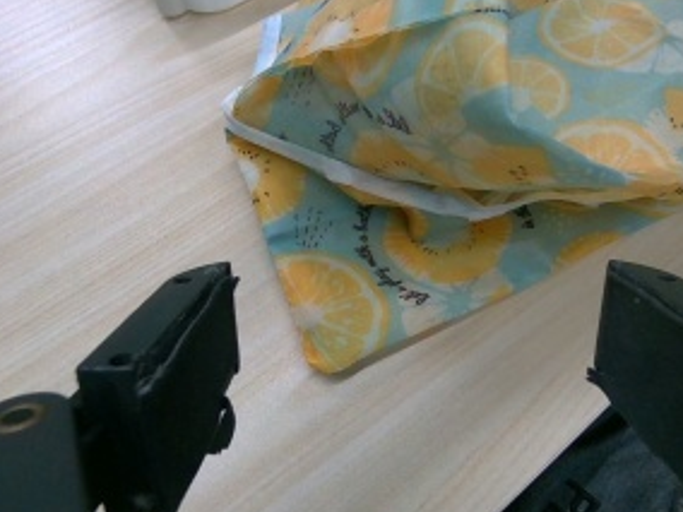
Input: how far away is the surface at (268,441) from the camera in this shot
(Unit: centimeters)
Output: Seen from the camera, the surface at (268,441) lies at a depth of 16.9 cm.
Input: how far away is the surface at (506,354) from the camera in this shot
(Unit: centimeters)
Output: Seen from the camera, the surface at (506,354) lies at a depth of 17.7 cm.
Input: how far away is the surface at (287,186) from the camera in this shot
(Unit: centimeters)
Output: Seen from the camera, the surface at (287,186) lies at a depth of 20.7 cm.
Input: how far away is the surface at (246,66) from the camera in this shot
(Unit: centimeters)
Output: Seen from the camera, the surface at (246,66) lies at a depth of 25.2 cm.
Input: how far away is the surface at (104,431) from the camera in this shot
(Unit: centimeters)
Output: Seen from the camera, the surface at (104,431) lies at a depth of 7.0 cm.
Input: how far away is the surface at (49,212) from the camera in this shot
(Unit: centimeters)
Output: Seen from the camera, the surface at (49,212) lies at a depth of 21.8 cm.
